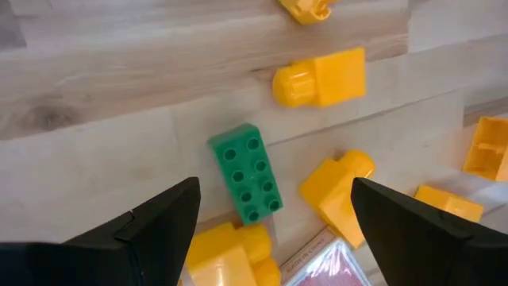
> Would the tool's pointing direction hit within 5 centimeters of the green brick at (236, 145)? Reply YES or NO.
YES
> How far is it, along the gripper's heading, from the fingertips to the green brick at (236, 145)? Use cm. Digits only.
5.5
